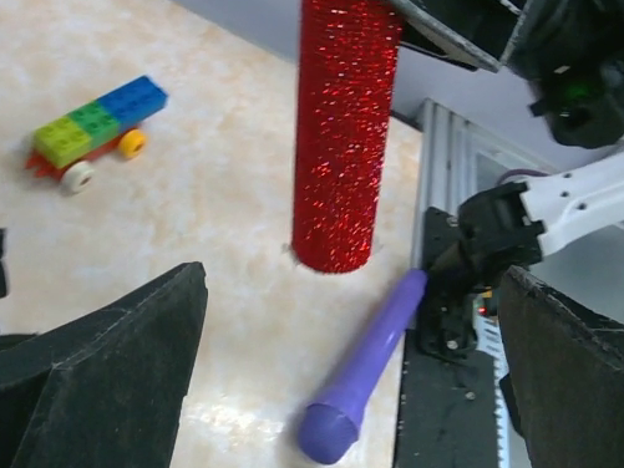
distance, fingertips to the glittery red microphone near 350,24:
91 mm
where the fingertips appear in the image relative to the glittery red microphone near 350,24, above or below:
below
